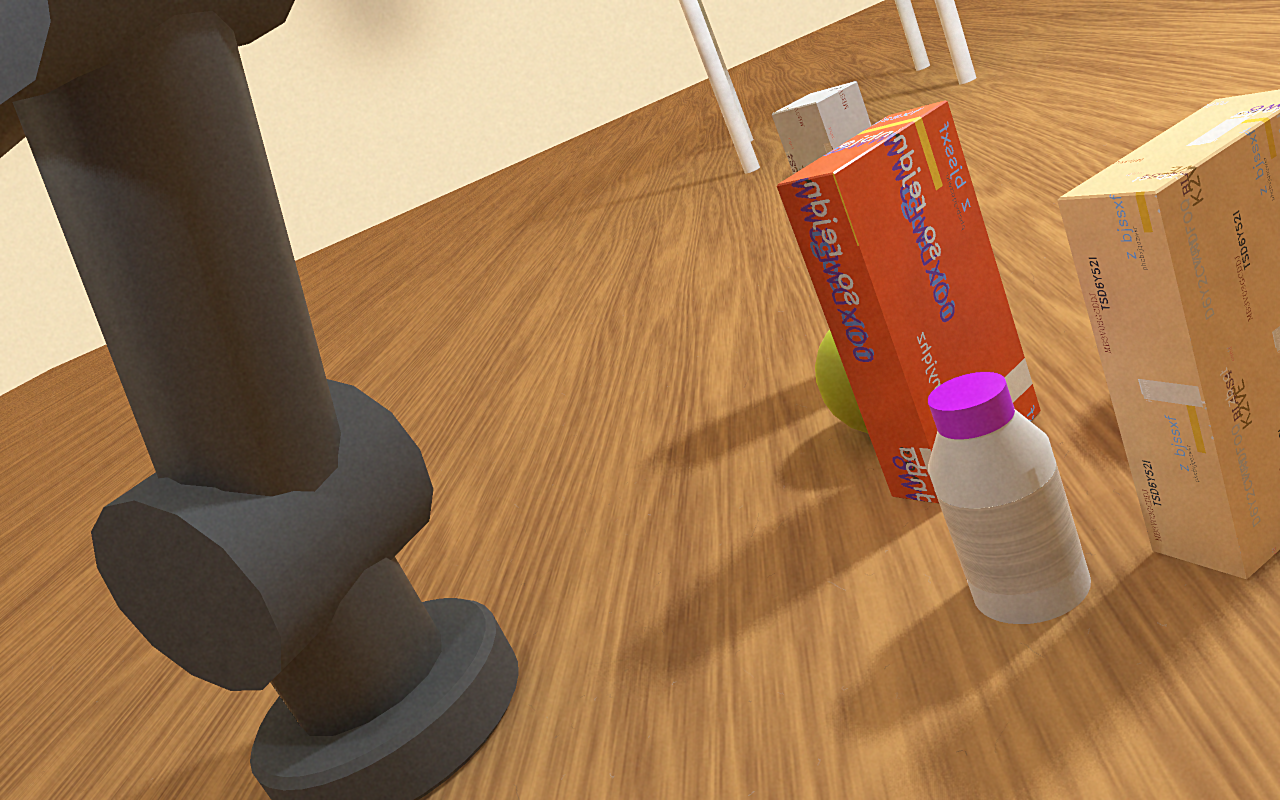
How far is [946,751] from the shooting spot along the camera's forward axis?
0.341 m

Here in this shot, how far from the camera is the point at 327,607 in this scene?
42.8 centimetres

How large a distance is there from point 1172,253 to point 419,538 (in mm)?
572

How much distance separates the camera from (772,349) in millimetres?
794

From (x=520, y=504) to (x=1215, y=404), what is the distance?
0.488 m

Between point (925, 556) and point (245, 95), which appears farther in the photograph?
point (925, 556)

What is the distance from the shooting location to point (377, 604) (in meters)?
0.452

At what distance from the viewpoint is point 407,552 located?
2.368 feet

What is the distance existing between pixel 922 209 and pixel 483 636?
0.999 ft

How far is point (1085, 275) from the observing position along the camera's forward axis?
345 mm

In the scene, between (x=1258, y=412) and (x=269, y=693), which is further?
(x=269, y=693)

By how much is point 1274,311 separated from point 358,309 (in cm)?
203.0

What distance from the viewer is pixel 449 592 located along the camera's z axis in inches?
24.74

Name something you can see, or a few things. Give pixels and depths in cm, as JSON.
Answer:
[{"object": "box", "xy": [905, 281], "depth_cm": 45.3}]

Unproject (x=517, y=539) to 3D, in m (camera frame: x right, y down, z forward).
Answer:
(-0.086, 0.097, 0.660)

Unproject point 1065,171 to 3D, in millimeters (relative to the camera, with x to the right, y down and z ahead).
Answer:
(407, -218, 903)

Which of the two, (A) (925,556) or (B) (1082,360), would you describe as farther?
(B) (1082,360)

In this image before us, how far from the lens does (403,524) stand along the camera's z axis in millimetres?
470
